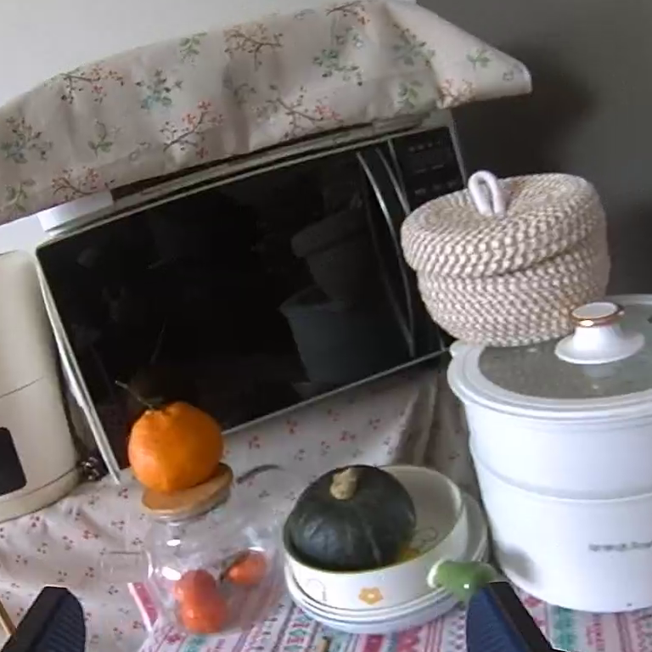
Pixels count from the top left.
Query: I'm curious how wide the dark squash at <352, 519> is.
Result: My estimate is 10.5cm.
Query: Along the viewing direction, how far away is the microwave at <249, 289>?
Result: That's 62.5cm.
